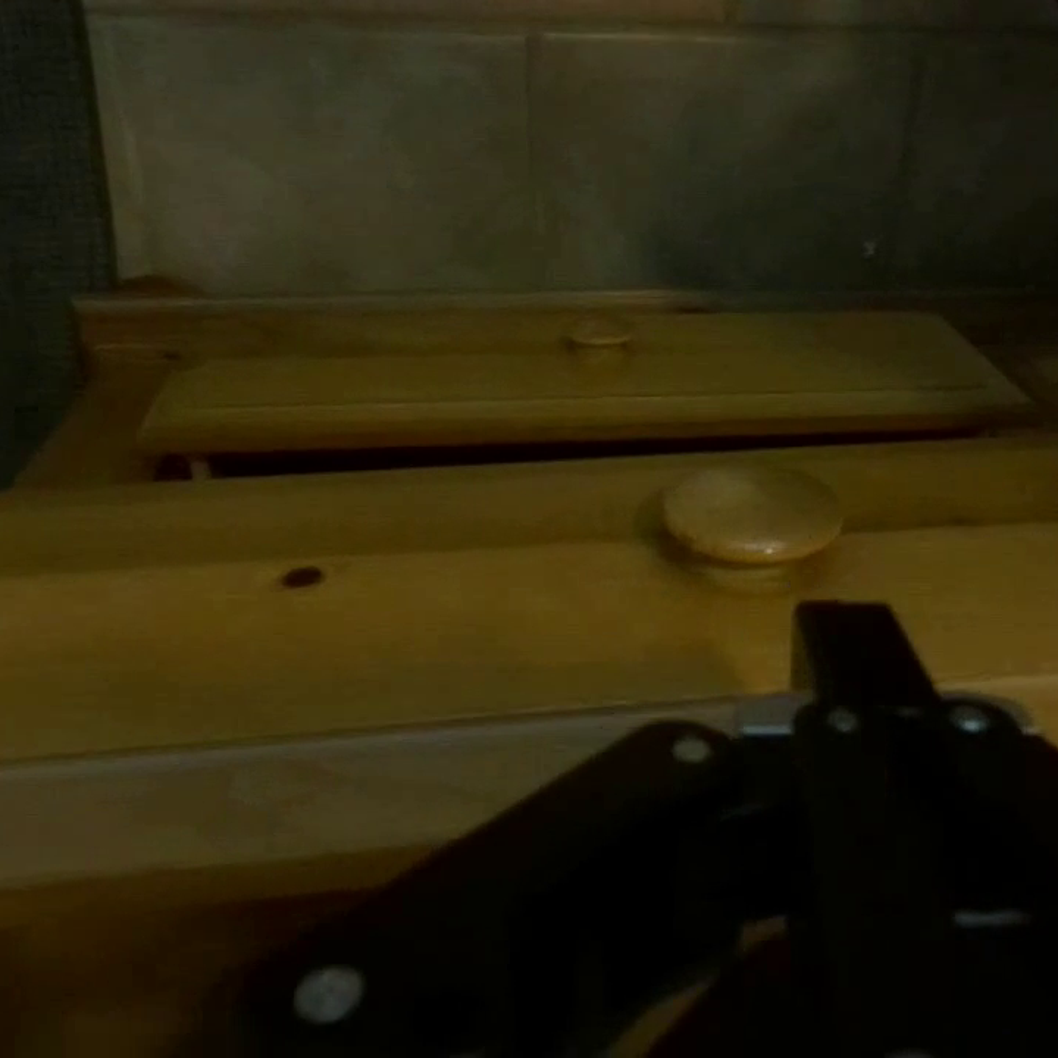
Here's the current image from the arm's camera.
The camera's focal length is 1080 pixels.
> Quick check: width of the round wooden knob at (750, 516)?
Approx. 4.3 cm
> Depth estimate for the round wooden knob at (750, 516), please.
Approx. 26.1 cm
